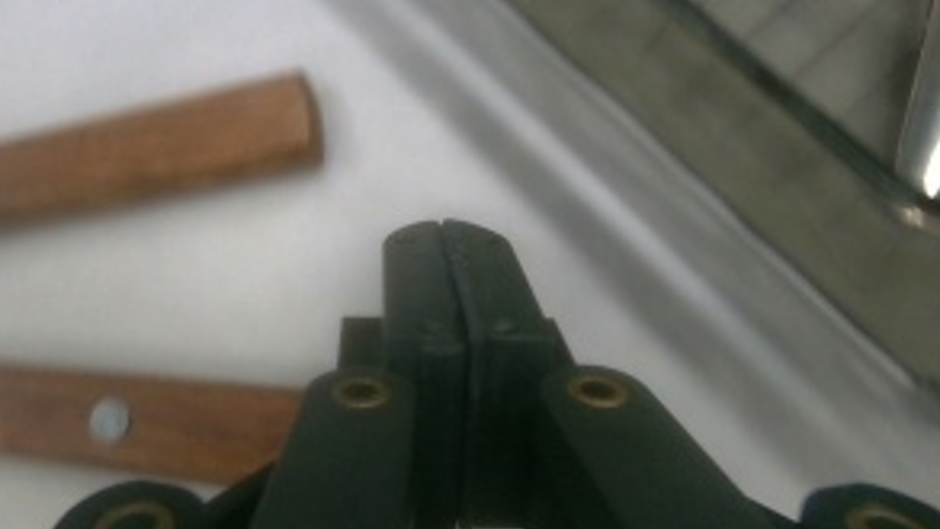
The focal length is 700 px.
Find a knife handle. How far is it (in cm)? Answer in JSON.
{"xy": [235, 133], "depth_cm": 11.3}
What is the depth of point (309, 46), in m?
0.129
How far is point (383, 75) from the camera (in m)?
0.126
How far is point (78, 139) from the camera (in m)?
0.114
